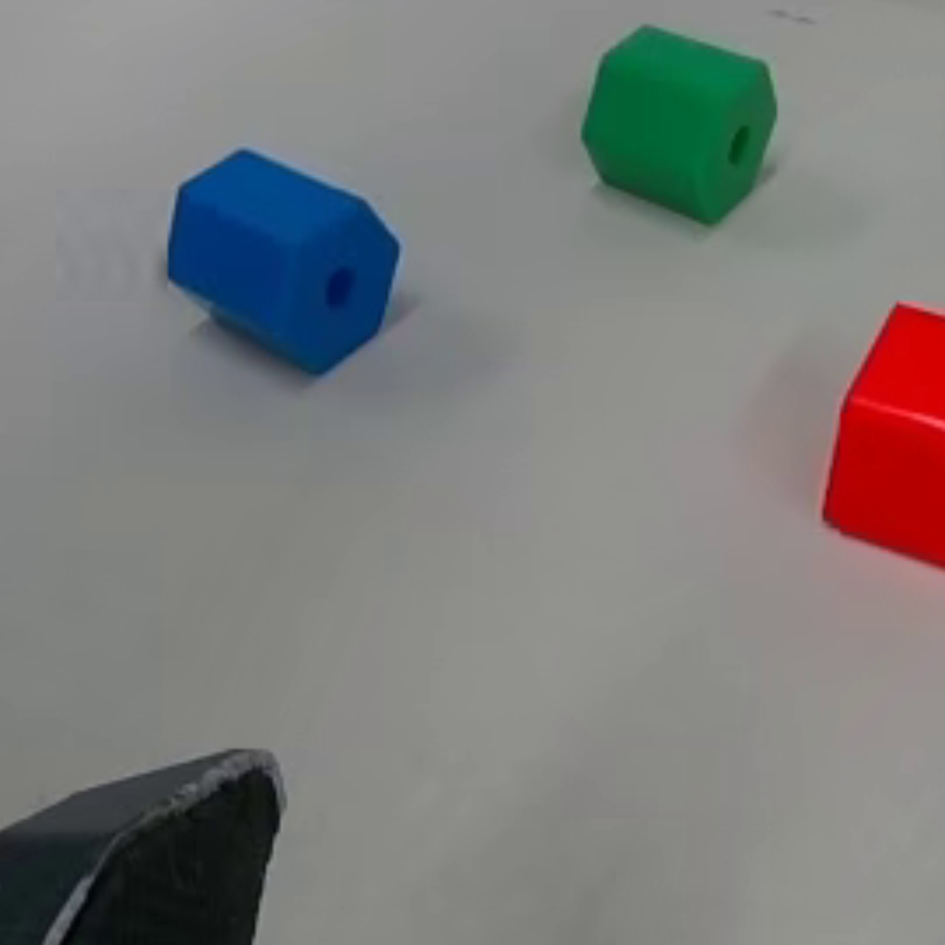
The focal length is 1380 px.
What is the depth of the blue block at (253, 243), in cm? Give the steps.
True size ≈ 4.0 cm
Edge pixels: (176, 205), (386, 310)
Size in pixels = √((386 − 176)² + (310 − 205)²) = 235 px
Distance = focal length × true size ÷ size in pixels = 1380 × 4.0 ÷ 235 = 23.5 cm
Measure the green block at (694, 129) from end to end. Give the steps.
True size ≈ 3.8 cm
Edge pixels: (594, 96), (763, 152)
Size in pixels = √((763 − 594)² + (152 − 96)²) = 178 px
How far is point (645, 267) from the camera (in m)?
0.277
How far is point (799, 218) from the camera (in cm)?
29.1
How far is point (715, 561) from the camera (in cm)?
22.5
